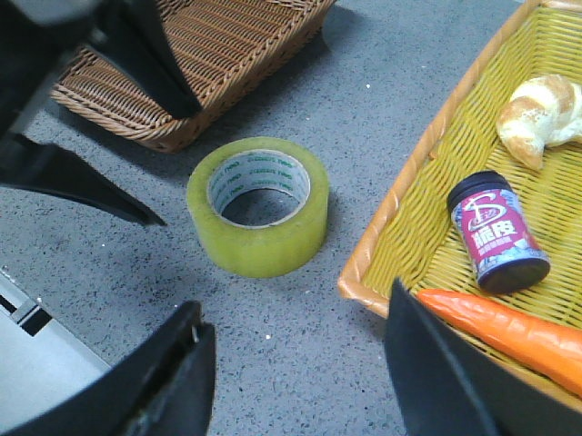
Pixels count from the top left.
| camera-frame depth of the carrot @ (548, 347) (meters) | 0.270 |
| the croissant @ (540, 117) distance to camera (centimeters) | 37.7 |
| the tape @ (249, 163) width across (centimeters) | 10.4 |
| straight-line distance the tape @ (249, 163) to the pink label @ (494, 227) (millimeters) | 195 |
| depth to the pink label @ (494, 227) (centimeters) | 30.8 |
